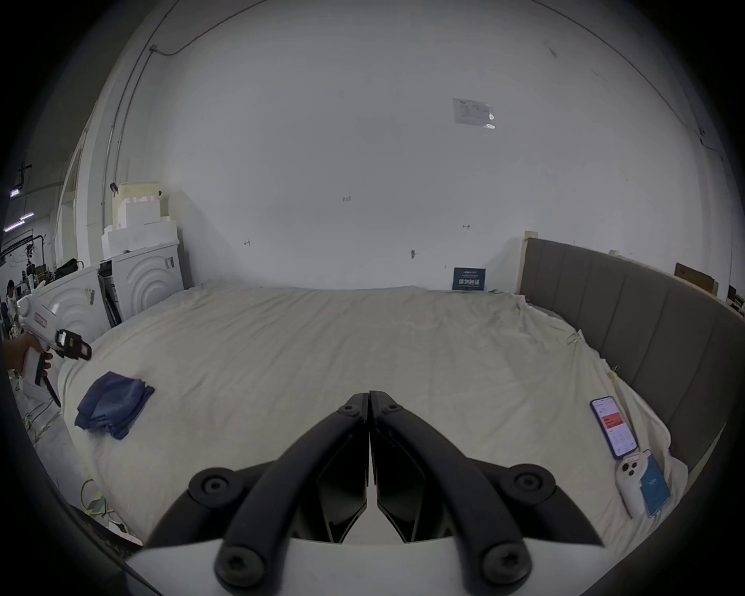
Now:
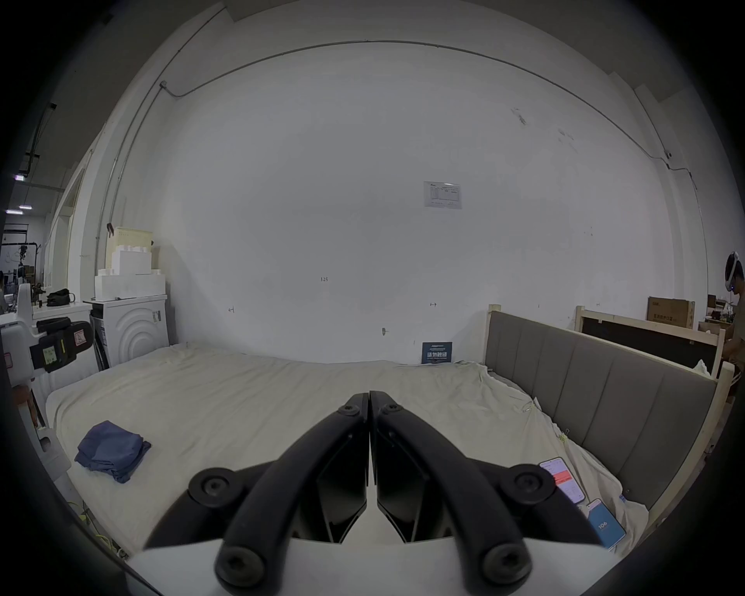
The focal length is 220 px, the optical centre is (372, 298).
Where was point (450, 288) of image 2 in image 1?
[484, 210]
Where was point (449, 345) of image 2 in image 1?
[482, 272]
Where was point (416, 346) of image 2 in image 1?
[447, 271]
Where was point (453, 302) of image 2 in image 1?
[487, 226]
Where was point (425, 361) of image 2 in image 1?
[456, 288]
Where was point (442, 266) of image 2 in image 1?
[476, 186]
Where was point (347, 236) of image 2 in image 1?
[370, 153]
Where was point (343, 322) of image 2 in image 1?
[368, 245]
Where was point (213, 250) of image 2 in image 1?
[224, 185]
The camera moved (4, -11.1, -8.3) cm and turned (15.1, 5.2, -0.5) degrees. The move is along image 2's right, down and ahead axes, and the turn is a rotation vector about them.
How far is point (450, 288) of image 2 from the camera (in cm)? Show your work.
Match in image 1: (484, 210)
Lens distortion: too large to triangulate
Estimated depth: about 118.7 cm
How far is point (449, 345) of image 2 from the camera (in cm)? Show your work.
Match in image 1: (482, 272)
Lens distortion: too large to triangulate
Estimated depth: about 120.6 cm
